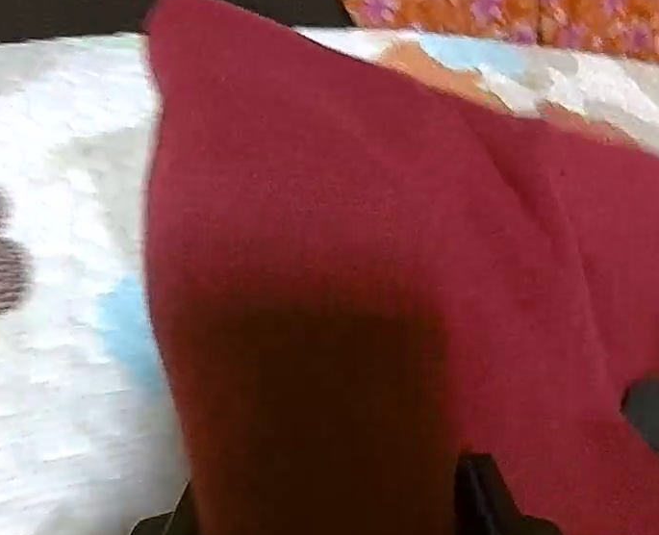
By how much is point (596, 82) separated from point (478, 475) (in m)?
0.472

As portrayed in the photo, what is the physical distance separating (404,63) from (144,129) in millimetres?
203

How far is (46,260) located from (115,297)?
38 millimetres

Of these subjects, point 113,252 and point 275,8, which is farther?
point 275,8

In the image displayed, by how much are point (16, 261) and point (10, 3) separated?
0.243 metres

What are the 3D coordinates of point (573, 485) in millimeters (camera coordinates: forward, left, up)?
(122, -57, -49)

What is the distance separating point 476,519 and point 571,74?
46.9 centimetres

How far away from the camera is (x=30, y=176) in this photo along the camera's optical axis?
262mm

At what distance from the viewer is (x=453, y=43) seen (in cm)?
45.6

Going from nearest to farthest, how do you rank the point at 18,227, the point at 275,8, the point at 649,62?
the point at 18,227
the point at 275,8
the point at 649,62

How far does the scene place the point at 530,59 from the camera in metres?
0.468

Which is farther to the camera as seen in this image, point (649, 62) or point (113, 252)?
point (649, 62)

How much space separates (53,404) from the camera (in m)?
0.195

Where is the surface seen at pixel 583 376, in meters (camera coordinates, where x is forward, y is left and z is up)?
(0.143, -0.066, -0.027)

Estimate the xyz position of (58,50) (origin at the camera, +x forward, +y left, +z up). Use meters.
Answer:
(0.344, 0.177, 0.146)

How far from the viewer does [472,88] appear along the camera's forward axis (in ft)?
1.338

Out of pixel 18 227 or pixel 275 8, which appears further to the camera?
pixel 275 8

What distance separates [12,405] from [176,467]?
0.067 m

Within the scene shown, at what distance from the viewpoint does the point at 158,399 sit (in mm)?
205

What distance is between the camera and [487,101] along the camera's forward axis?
1.306 feet

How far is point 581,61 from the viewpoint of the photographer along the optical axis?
0.494m

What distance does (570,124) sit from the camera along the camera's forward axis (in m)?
0.405

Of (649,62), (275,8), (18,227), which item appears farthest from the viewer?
(649,62)
